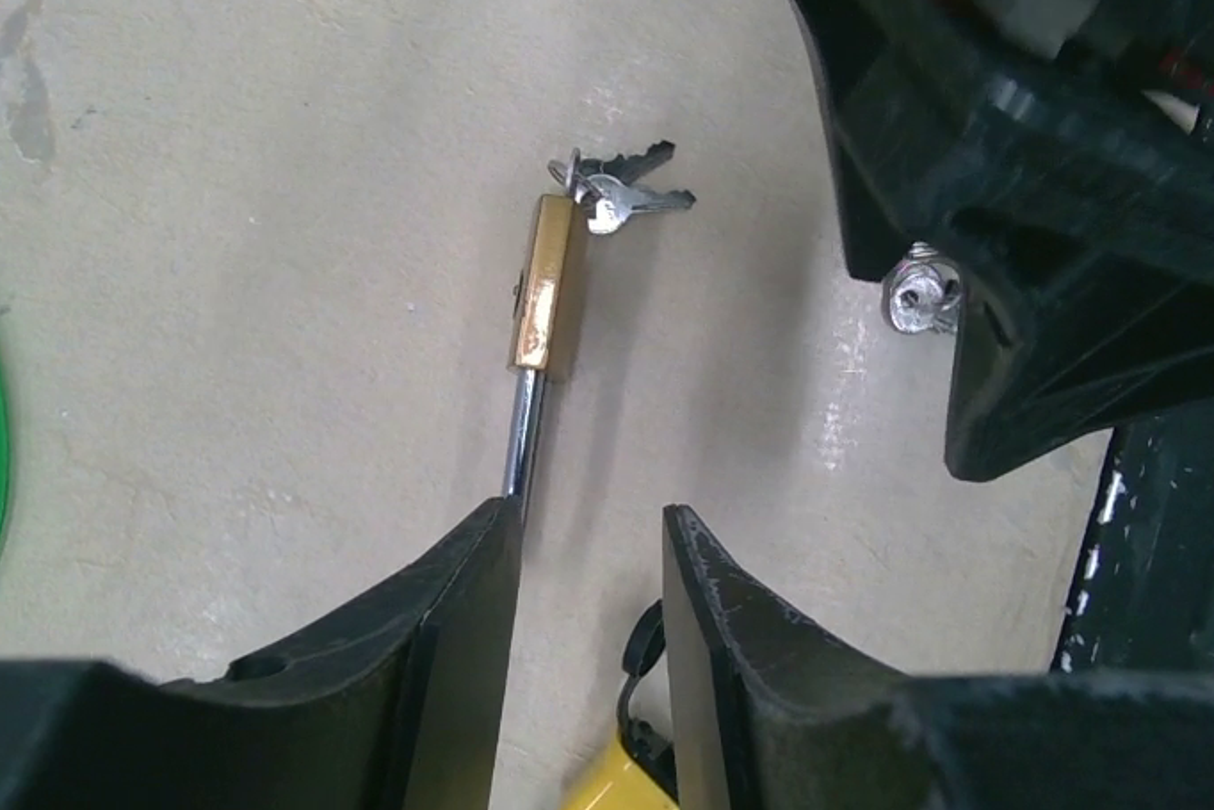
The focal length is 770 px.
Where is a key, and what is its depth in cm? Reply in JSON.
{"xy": [625, 200], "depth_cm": 25.0}
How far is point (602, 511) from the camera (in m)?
0.25
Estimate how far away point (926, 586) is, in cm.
25.4
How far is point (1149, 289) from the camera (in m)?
0.12
